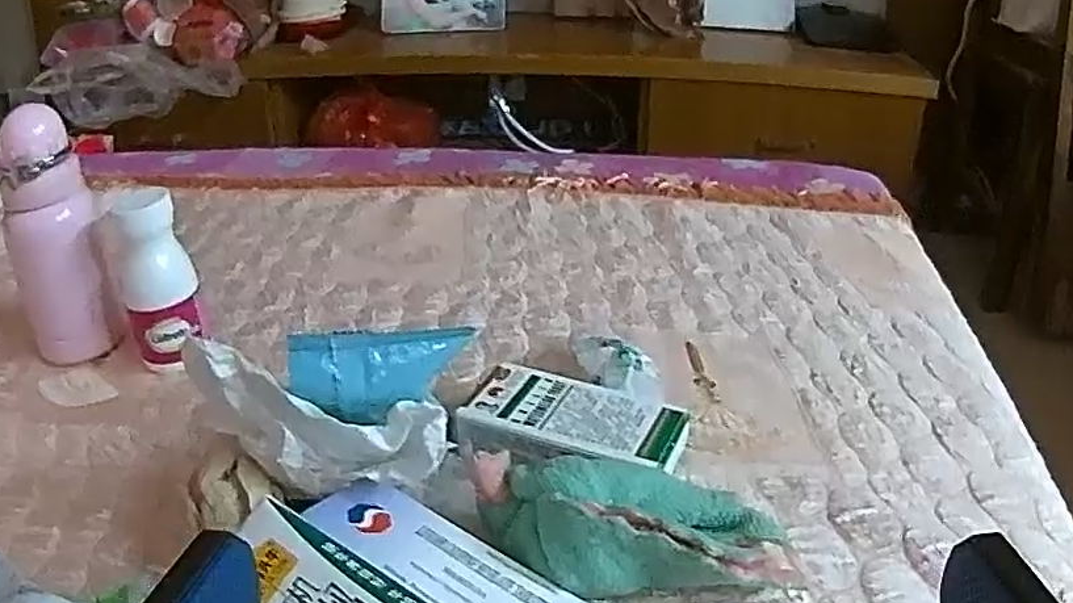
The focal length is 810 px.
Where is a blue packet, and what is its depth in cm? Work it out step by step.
Location: (377, 359)
Edges: (285, 380), (440, 374)
Apparent size = √((440 − 285)² + (380 − 374)²) = 155 px
Actual size ≈ 6.3 cm
Distance from the camera = focal length × actual size / apparent size = 810 × 6.3 / 155 = 32.9 cm
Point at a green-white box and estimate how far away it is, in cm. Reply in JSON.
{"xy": [573, 415], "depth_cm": 38.5}
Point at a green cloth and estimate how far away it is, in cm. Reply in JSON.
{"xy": [633, 522], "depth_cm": 29.9}
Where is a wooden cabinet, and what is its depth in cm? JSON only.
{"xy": [581, 88], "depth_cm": 149.7}
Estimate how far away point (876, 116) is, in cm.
139.2
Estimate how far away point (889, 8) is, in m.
1.58
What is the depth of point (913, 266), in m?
0.59
